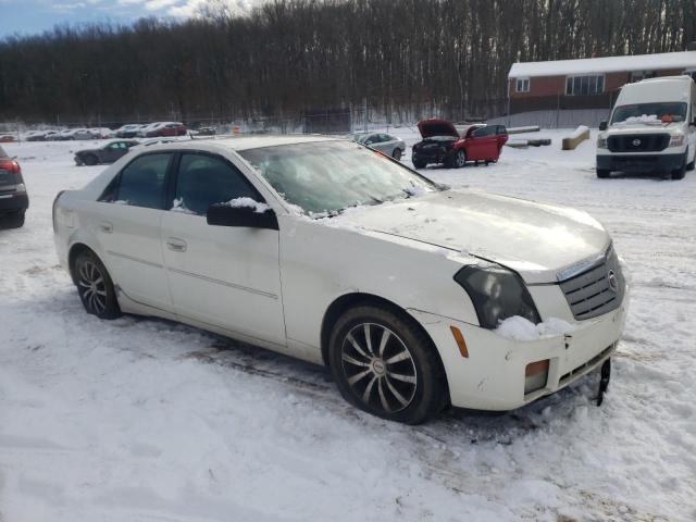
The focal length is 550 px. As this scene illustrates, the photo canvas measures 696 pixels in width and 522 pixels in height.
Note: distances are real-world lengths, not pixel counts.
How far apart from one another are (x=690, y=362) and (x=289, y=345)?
2.68m

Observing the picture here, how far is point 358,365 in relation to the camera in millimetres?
3230

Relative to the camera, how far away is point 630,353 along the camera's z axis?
153 inches

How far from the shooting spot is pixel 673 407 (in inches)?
126

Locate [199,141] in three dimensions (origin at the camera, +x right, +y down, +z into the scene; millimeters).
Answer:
(-1149, -921, 4266)

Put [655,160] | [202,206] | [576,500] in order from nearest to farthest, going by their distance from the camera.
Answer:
[576,500], [202,206], [655,160]

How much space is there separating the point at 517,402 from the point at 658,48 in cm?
6612

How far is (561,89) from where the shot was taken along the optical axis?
4044 cm

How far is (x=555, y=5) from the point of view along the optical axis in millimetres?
58625

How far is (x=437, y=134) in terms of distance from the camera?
19656 mm

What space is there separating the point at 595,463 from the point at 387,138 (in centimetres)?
2104

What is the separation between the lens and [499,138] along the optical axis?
19.4m

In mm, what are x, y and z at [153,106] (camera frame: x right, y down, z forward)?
(-27070, -21611, 76875)

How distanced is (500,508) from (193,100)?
3104 inches

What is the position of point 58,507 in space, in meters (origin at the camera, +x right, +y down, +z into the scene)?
(-1.37, 1.16, 2.60)

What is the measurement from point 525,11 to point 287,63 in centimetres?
2876

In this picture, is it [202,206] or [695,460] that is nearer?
[695,460]

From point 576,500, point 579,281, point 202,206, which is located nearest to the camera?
point 576,500

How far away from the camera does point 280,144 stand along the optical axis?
167 inches

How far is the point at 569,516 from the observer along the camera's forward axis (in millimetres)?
2434

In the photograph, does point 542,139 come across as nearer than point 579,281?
No

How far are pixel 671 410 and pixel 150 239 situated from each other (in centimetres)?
372

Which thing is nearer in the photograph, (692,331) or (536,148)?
(692,331)
